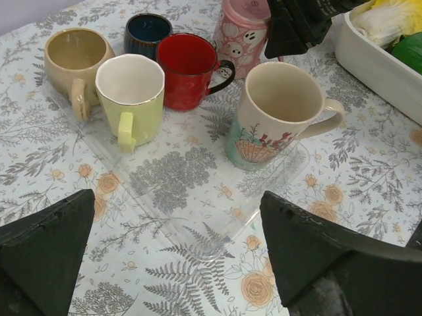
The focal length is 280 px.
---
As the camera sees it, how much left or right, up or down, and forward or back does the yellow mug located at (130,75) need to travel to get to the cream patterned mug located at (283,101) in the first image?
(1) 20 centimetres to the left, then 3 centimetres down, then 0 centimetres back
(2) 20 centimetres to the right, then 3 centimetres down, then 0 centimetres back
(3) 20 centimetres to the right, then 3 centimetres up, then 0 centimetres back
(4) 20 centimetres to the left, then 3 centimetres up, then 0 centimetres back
2
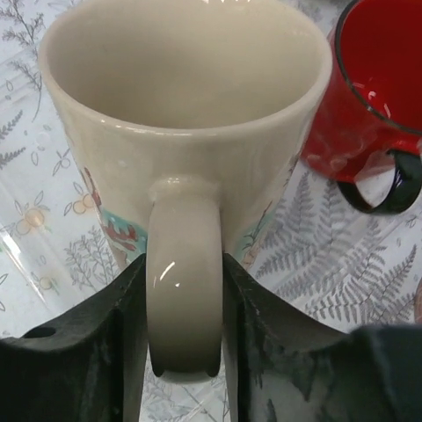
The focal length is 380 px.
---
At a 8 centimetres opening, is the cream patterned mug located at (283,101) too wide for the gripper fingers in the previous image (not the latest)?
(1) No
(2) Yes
2
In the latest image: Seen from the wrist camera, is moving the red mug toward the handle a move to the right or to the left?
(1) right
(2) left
2
